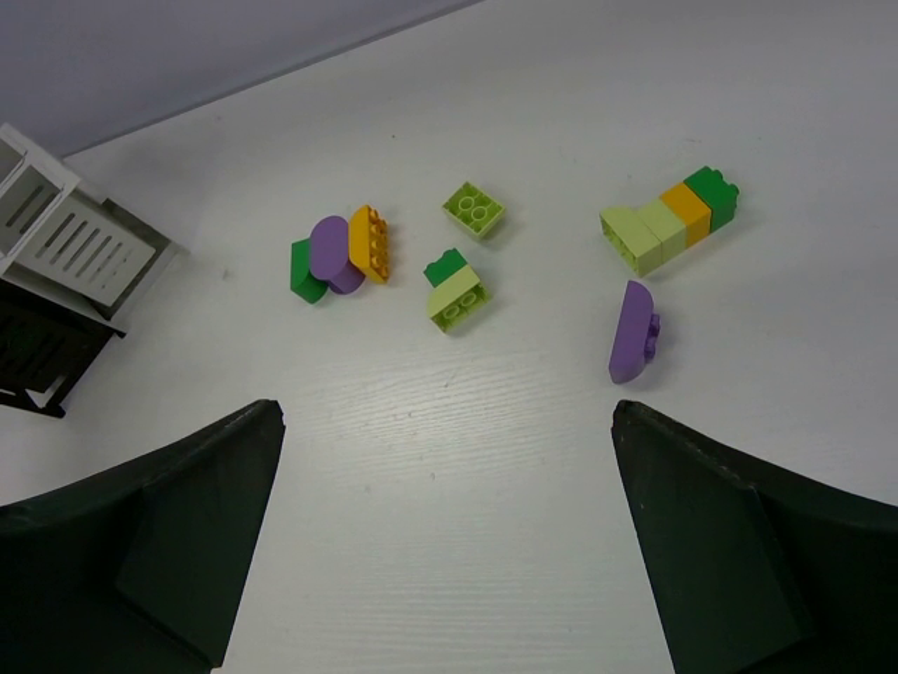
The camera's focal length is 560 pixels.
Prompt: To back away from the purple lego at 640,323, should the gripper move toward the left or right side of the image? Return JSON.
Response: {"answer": "left"}

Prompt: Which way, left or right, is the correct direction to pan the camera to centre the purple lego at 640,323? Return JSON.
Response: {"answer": "right"}

